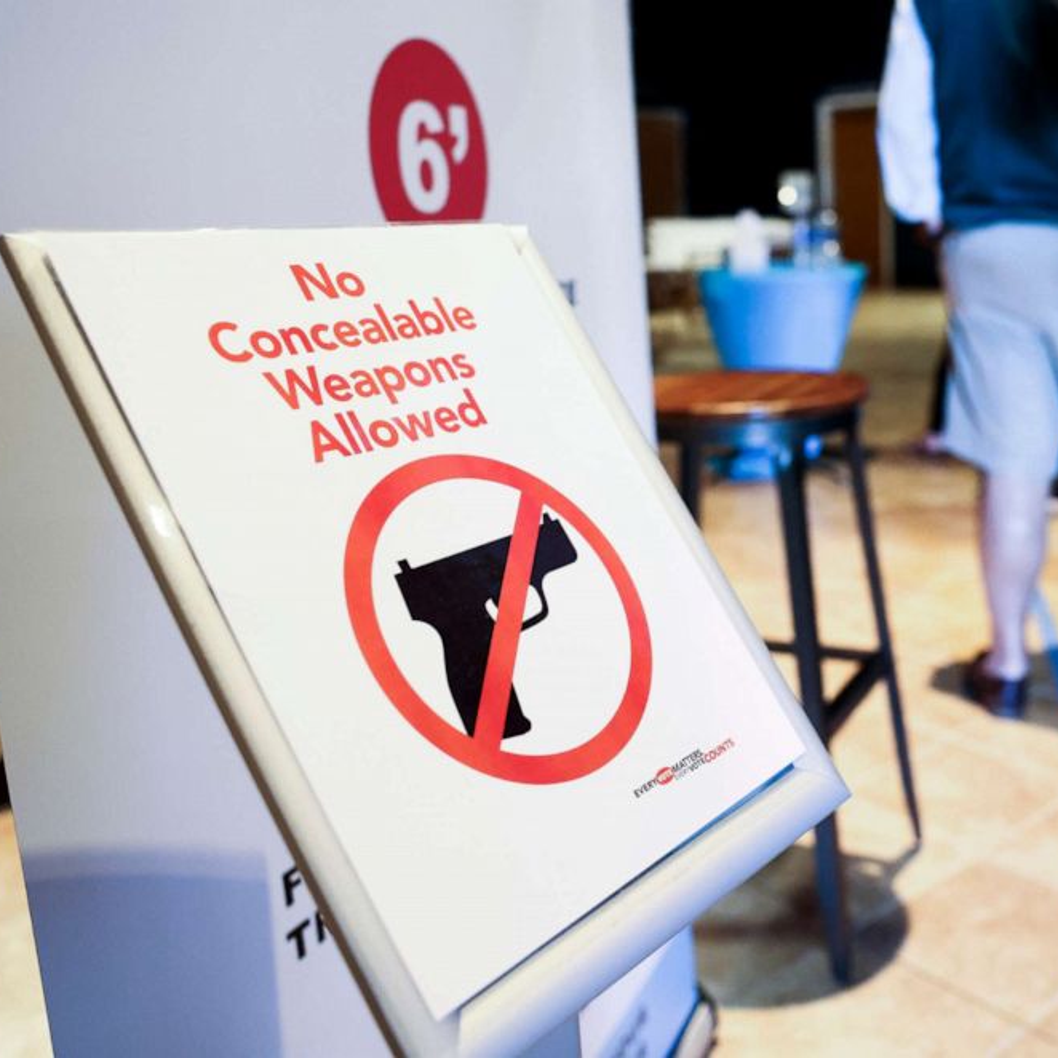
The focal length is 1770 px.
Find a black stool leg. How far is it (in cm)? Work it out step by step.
Location: (811, 702)
Edge pixels: (791, 448), (839, 980)
Size in the image = √((839 − 791)² + (980 − 448)²) = 534 px
Real size ≈ 77.4 cm
Depth = focal length × real size / size in the image = 1770 × 77.4 / 534 = 256.6 cm
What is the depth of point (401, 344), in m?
1.66
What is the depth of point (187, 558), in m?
1.51
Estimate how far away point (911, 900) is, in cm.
279.4
